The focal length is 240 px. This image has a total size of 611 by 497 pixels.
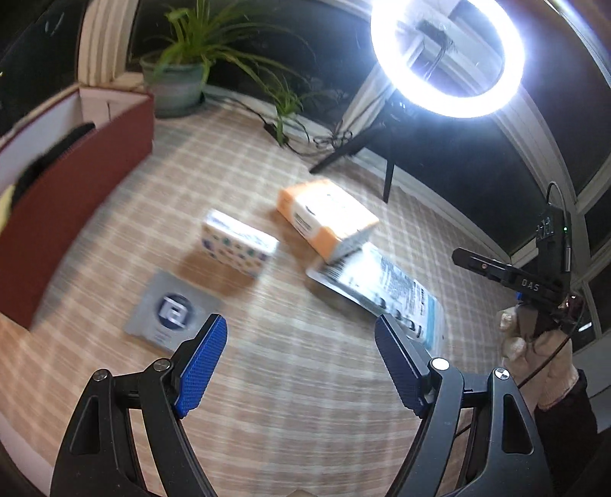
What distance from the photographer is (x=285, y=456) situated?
0.164 m

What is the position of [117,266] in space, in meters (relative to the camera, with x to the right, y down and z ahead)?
(-0.196, 0.013, 0.194)

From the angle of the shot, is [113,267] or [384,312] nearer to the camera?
[113,267]

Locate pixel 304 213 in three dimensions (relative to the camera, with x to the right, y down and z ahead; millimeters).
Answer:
(4, -49, 279)

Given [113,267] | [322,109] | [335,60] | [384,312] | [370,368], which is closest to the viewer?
[113,267]

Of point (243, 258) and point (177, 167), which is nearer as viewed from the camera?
point (243, 258)

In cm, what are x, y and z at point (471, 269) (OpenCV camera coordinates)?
(17.7, 1.5, 19.9)

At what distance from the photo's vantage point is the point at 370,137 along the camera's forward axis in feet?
1.183

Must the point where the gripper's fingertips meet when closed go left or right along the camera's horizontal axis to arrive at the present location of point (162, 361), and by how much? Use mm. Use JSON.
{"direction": "left", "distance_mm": 52}

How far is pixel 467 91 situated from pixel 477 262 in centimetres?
29.0

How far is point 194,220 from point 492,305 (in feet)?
2.345

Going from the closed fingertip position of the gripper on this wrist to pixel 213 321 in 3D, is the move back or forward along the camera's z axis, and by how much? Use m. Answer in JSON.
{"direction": "back", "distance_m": 0.029}

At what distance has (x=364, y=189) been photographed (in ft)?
1.506

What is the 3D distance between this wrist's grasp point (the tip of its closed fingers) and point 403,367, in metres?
0.067

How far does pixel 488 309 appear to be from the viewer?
45.6 centimetres

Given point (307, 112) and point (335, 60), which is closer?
point (335, 60)

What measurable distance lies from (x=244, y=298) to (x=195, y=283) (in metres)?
0.054

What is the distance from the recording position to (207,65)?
0.273 meters

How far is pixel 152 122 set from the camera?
0.243 m

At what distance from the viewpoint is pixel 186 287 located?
21.7 centimetres

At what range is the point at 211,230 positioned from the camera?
208 millimetres

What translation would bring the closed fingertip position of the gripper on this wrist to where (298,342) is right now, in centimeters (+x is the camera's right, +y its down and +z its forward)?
(-0.2, 5.9, 10.8)

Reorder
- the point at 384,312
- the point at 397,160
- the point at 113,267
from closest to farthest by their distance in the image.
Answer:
1. the point at 113,267
2. the point at 384,312
3. the point at 397,160

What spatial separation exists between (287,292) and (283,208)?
113mm

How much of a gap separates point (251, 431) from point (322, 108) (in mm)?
592

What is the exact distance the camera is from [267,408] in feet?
0.617

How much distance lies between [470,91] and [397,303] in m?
0.364
